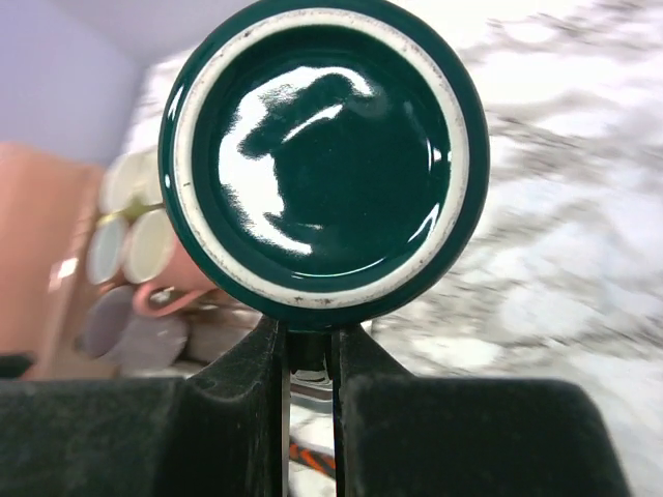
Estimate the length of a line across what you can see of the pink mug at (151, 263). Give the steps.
Real size ≈ 10.5 cm
Endpoints: (131, 233), (182, 308)
Size in the image = √((182 - 131)² + (308 - 233)²) = 91 px
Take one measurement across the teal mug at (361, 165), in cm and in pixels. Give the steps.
Real size ≈ 8.0 cm
Endpoints: (160, 165), (488, 165)
Size in the image = 488 - 160 = 328 px
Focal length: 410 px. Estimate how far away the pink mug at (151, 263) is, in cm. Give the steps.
Depth = focal length · real size / size in the image = 410 · 10.5 / 91 = 47.3 cm
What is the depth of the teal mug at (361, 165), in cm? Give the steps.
Depth = focal length · real size / size in the image = 410 · 8.0 / 328 = 10.0 cm
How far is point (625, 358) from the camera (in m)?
0.279
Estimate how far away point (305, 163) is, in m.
0.103
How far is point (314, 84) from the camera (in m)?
0.101
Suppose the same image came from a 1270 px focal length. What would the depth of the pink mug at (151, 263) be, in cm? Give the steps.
Depth = focal length · real size / size in the image = 1270 · 10.5 / 91 = 146.5 cm
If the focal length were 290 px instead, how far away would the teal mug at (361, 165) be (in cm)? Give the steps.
Depth = focal length · real size / size in the image = 290 · 8.0 / 328 = 7.1 cm
